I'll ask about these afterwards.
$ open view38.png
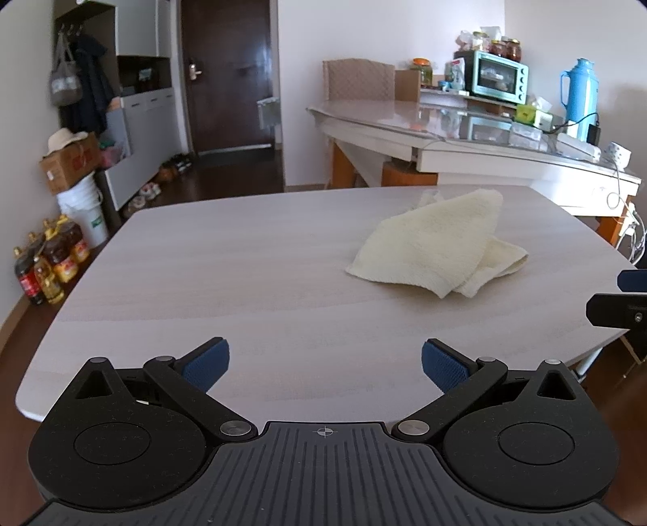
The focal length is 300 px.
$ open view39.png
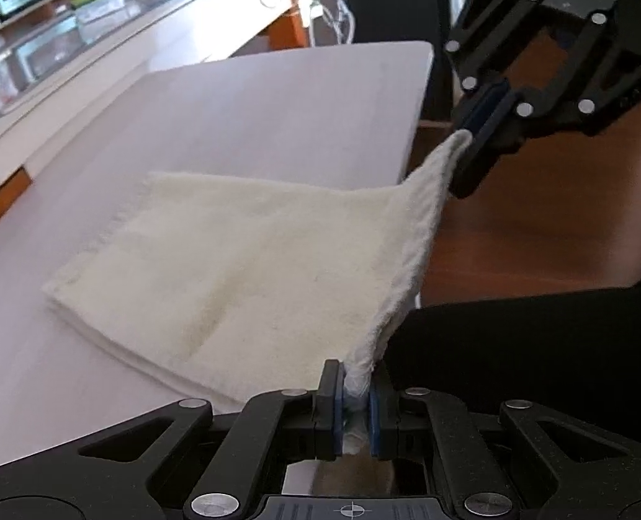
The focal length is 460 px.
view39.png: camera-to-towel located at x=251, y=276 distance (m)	0.26
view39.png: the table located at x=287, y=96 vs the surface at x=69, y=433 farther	table located at x=287, y=96
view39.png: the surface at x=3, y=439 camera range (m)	0.21
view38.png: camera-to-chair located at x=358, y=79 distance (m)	1.53
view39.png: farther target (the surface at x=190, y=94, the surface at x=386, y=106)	surface at x=190, y=94
